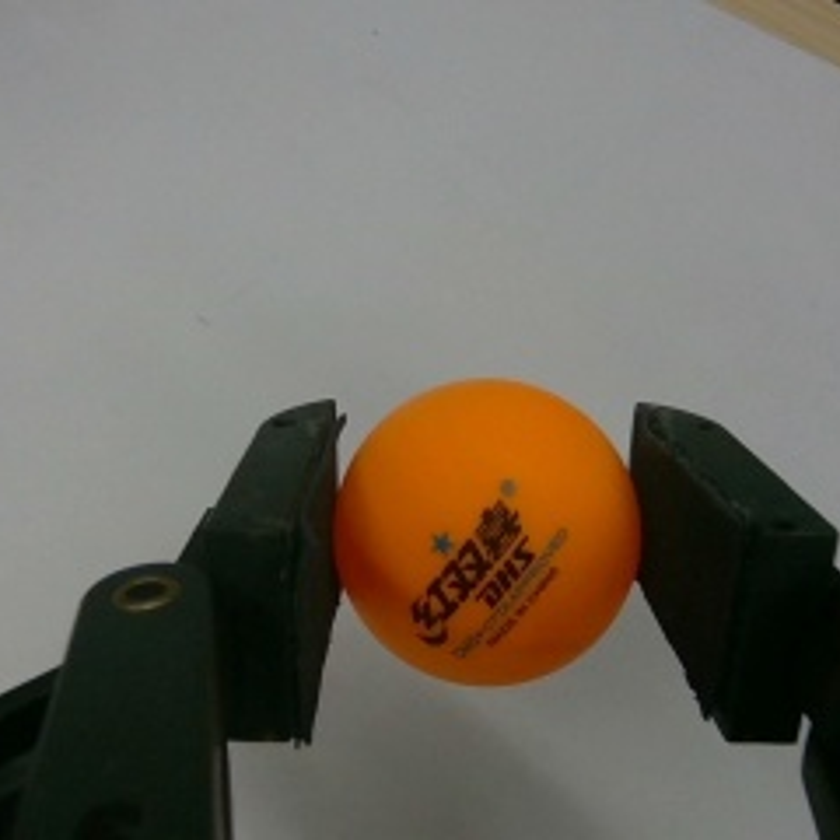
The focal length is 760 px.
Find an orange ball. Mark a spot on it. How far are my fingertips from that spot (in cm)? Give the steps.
Where the fingertips would meet: at (482, 477), depth ≈ 11.2 cm
Orange ball: at (488, 512), depth ≈ 7.6 cm
Ahead = object depth - fingertip depth = 7.6 - 11.2 = -3.6 cm
Right of the fingertips ≈ -0.2 cm
Down from the fingertips ≈ 0.1 cm
Distance = √(ahead² + right² + down²) = √((-3.6)² + (-0.2)² + 0.1²) = 3.6 cm
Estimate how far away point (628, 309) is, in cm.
20.6
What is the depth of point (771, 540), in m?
0.071
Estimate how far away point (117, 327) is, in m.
0.185
